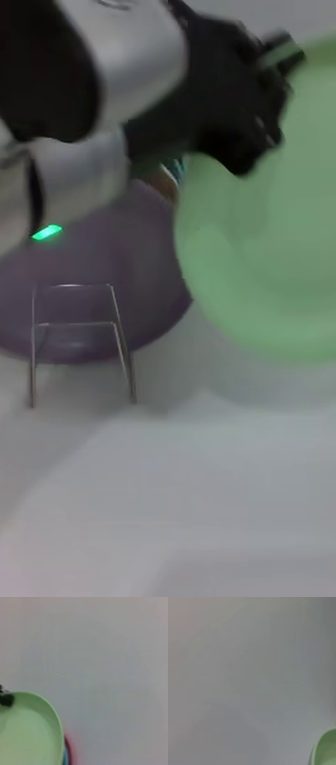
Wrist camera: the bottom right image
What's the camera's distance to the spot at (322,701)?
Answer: 25.4 inches
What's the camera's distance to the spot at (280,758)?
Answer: 18.4 inches
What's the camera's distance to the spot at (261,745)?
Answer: 16.8 inches
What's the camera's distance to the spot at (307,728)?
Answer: 22.3 inches
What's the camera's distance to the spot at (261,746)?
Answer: 16.8 inches
